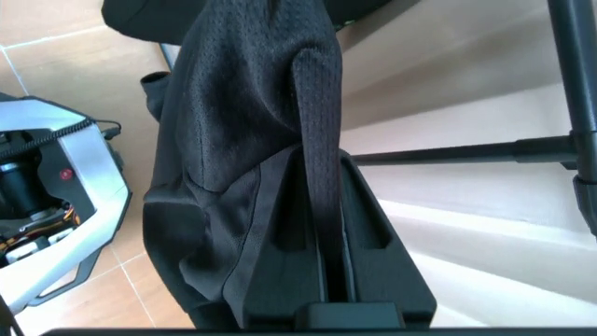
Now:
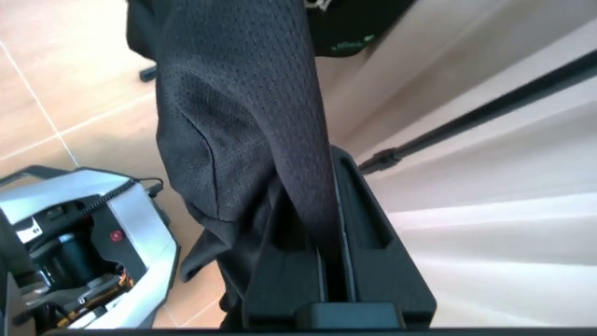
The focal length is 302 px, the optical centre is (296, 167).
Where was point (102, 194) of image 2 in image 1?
[53, 129]
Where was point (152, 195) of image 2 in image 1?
[108, 138]
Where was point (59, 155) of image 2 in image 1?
[1, 72]
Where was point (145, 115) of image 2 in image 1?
[110, 46]
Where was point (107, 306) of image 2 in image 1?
[50, 239]
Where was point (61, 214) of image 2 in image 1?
[4, 141]
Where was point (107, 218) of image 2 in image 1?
[57, 155]
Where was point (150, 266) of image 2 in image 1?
[99, 208]
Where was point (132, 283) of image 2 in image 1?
[79, 221]
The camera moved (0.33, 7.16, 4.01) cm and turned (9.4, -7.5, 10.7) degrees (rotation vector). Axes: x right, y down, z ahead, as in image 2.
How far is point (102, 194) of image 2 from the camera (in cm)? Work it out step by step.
Match in image 1: (53, 129)
Lens distortion: small
Corrected for the turn = (53, 129) rotated by (-9.4, 7.5, -10.7) degrees = (113, 218)
Shift in y = 218 - 194 = 24 px
Pixels from centre = 218 - 167 = 51 px
Depth = (focal length * move down - pixels from centre * move ahead) / shift = (302 * 7.16 - 51 * 4.01) / 24 = (2162.32 - 204.51) / 24 = 1957.81 / 24 = 81.6 cm
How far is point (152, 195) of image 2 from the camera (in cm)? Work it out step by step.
Match in image 1: (108, 138)
Lens distortion: small
Corrected for the turn = (108, 138) rotated by (-9.4, 7.5, -10.7) degrees = (160, 217)
Shift in y = 217 - 195 = 22 px
Pixels from centre = 217 - 167 = 50 px
Depth = (focal length * move down - pixels from centre * move ahead) / shift = (302 * 7.16 - 50 * 4.01) / 22 = (2162.32 - 200.5) / 22 = 1961.82 / 22 = 89.2 cm
